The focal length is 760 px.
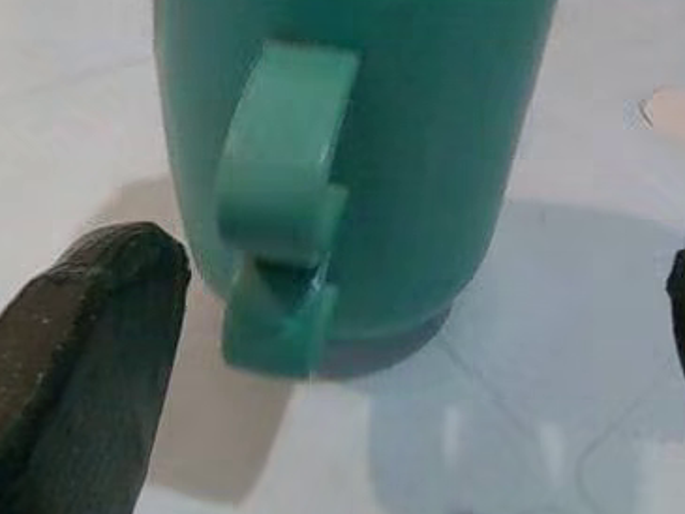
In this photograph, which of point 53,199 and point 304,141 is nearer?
point 304,141

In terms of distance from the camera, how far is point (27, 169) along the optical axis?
0.778ft

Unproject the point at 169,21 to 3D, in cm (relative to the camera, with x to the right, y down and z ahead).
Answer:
(-3.0, -4.2, 13.4)

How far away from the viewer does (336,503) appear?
156 millimetres

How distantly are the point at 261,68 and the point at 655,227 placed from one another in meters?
0.164

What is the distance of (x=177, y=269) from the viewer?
0.102 m

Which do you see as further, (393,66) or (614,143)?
(614,143)

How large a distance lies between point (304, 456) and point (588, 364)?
75mm

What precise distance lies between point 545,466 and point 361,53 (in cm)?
10.0

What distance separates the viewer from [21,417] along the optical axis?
0.062 meters

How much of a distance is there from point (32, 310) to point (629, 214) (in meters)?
0.206

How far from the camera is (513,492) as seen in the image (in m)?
0.161

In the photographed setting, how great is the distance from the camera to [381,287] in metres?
0.153

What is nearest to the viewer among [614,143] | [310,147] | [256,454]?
[310,147]

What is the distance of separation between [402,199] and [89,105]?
0.557ft

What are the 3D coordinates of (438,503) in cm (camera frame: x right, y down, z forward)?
(2.0, 5.1, 15.8)

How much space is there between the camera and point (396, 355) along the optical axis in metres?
0.187

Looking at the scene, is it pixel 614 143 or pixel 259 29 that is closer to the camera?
pixel 259 29

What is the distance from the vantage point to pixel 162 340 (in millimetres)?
94

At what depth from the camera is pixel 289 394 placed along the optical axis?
0.176 meters

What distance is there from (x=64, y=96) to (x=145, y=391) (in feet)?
0.697

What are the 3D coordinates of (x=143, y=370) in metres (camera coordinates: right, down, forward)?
(-0.022, 0.013, 0.086)

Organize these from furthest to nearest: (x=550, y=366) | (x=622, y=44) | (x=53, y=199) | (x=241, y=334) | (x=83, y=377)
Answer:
(x=622, y=44) > (x=53, y=199) > (x=550, y=366) > (x=241, y=334) > (x=83, y=377)
